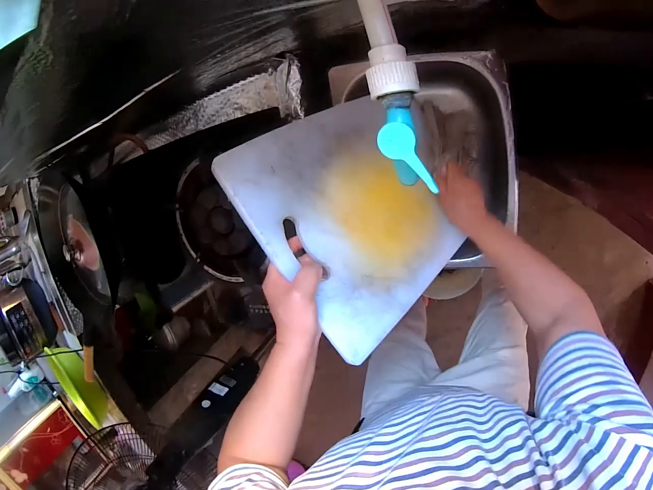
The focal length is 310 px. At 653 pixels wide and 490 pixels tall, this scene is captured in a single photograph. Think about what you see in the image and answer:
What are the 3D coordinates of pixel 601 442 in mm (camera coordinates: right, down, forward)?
(175, 129, 109)

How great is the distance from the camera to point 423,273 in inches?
17.32

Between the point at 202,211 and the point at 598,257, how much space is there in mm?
1271

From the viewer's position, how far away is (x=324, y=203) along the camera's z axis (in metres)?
0.383

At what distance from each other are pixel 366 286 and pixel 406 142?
21.3 cm

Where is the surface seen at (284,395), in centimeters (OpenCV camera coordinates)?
(-5.0, 16.8, 32.1)

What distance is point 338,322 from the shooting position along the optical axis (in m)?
0.360

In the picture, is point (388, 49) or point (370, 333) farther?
point (370, 333)

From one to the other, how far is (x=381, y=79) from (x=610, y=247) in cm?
112.5

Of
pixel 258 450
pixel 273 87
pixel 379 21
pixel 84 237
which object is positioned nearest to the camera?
pixel 379 21

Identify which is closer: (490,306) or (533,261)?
(533,261)

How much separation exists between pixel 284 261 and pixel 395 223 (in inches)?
6.70

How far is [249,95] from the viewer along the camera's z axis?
0.508m

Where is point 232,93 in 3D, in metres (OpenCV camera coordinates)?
(-0.180, -0.281, 0.517)

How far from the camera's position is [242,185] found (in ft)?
1.108

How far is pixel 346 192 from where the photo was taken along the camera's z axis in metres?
0.401

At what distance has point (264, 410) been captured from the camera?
0.316 m

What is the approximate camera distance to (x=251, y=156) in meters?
0.345

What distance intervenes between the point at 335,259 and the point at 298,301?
77 millimetres

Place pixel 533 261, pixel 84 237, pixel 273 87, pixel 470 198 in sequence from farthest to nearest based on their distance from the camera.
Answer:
pixel 84 237 > pixel 273 87 > pixel 470 198 > pixel 533 261

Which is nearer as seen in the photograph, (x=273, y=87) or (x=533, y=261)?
(x=533, y=261)

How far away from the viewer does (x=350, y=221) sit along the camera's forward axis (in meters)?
0.395

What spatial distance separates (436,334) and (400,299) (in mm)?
954
